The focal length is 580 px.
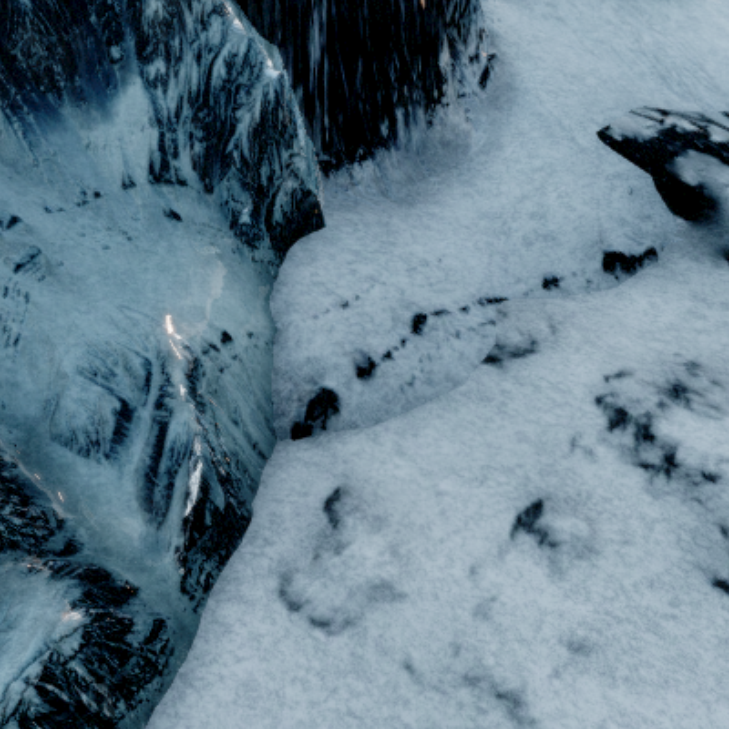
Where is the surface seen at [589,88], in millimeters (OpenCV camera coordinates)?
(2774, -3403, 6851)

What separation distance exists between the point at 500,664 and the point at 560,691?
326mm

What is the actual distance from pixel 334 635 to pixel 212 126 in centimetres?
330

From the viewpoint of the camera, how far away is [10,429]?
2.97m

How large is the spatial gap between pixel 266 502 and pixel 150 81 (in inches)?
113

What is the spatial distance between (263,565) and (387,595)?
757 mm

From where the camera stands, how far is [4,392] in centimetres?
306

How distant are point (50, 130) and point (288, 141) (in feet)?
5.17

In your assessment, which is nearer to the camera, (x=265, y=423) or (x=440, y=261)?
(x=265, y=423)

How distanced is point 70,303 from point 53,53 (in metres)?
1.64

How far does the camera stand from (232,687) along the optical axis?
3174mm

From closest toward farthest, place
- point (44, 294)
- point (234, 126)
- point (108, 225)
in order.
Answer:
point (44, 294), point (108, 225), point (234, 126)

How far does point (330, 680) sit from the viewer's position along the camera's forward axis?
3.20 metres

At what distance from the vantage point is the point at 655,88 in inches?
295

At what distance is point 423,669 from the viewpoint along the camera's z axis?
3219 mm

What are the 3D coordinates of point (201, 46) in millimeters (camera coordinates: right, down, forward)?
(-1104, -2169, 3887)

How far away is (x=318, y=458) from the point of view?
409 centimetres

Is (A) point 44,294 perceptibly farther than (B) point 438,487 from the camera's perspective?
No

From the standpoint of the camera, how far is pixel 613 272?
17.9 feet

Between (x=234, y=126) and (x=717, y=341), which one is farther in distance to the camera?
(x=717, y=341)

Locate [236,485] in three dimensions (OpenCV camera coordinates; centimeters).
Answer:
(-79, 74, 372)

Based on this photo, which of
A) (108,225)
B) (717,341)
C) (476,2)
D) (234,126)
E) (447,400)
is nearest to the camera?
(108,225)

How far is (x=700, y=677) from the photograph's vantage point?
10.4 ft
